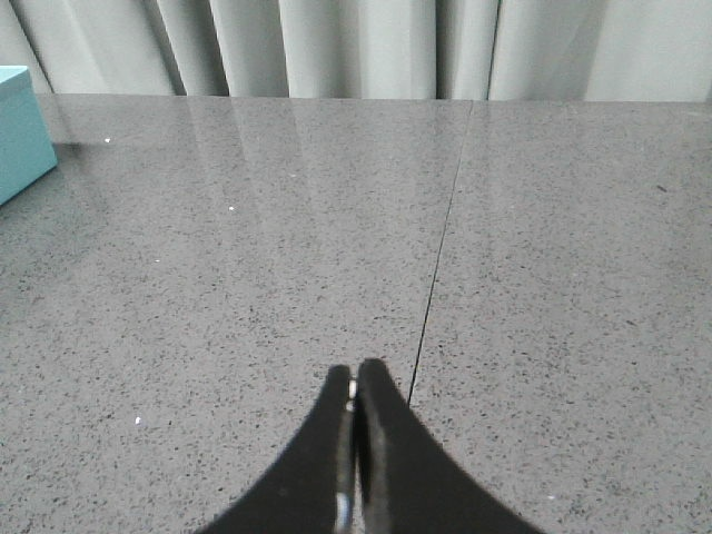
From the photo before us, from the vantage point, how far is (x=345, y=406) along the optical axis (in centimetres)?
9.3

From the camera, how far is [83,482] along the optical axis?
282mm

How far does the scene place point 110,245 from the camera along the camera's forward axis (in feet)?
1.50

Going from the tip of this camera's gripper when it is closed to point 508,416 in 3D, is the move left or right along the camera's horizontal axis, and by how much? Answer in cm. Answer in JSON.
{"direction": "right", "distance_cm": 8.0}

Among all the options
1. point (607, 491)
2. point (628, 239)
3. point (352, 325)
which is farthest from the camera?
point (628, 239)

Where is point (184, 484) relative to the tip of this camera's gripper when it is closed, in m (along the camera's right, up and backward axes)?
(-0.087, -0.083, -0.160)

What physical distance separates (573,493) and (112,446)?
236mm

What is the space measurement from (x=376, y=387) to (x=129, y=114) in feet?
2.28

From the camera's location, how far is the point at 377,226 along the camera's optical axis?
44.9 cm

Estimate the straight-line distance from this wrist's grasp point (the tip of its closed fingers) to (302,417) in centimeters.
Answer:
19.8

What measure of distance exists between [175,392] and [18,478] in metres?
0.09

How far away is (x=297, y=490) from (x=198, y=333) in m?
0.31

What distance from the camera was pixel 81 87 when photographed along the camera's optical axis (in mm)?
781

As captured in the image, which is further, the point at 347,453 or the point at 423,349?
the point at 423,349

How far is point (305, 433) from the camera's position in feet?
0.28

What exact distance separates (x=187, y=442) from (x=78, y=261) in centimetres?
21.7

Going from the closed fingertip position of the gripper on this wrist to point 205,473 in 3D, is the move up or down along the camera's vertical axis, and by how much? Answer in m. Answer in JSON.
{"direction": "down", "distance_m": 0.079}

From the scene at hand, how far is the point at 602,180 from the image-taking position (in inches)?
18.85

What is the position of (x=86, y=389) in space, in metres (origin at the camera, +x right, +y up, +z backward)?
(-0.160, -0.082, -0.333)

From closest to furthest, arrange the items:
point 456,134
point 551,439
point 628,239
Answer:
point 551,439, point 628,239, point 456,134

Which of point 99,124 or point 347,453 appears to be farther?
point 99,124

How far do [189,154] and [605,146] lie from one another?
422mm

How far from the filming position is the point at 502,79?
63.1cm

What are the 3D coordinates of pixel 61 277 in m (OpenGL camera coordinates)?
(-0.225, -0.018, -0.427)

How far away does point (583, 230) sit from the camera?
42.2 cm

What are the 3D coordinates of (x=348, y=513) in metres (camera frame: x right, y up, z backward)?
(0.000, -0.030, -0.064)

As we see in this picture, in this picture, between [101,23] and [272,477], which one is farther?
[101,23]
